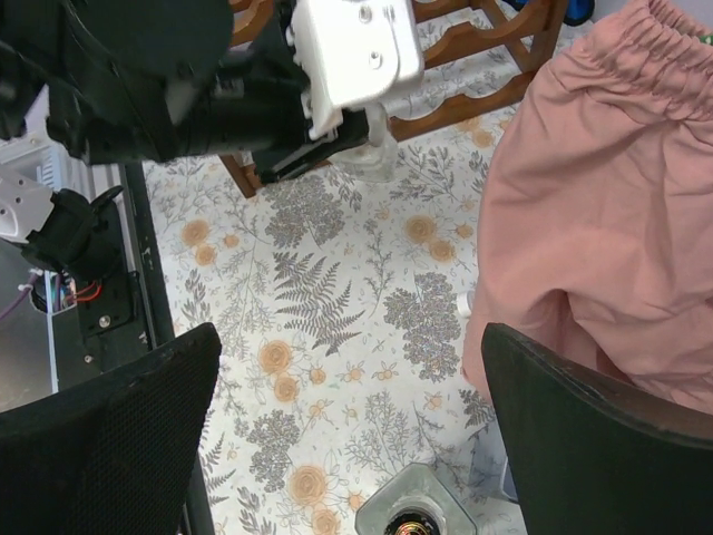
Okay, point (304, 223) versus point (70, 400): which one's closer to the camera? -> Point (70, 400).
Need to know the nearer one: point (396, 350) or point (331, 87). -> Point (331, 87).
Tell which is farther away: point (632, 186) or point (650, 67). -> Point (632, 186).
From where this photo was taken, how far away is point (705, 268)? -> 25.7 cm.
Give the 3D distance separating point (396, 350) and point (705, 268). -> 34.4 cm.
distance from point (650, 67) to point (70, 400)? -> 24.9 cm.
